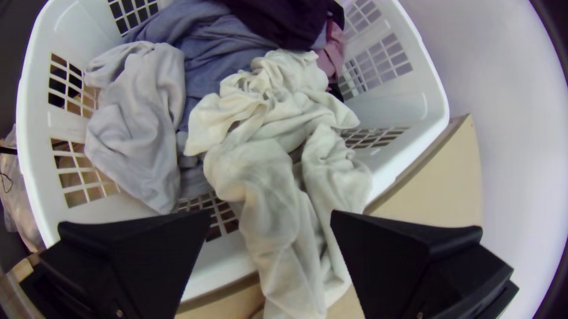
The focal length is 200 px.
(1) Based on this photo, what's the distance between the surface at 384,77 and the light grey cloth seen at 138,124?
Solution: Approximately 41.5cm.
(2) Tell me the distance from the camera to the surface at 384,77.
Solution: Approximately 32.5cm.
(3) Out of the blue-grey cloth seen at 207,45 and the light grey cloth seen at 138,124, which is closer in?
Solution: The light grey cloth.
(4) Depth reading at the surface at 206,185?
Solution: Approximately 28.7cm.
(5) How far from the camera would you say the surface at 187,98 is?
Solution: Approximately 25.6cm.
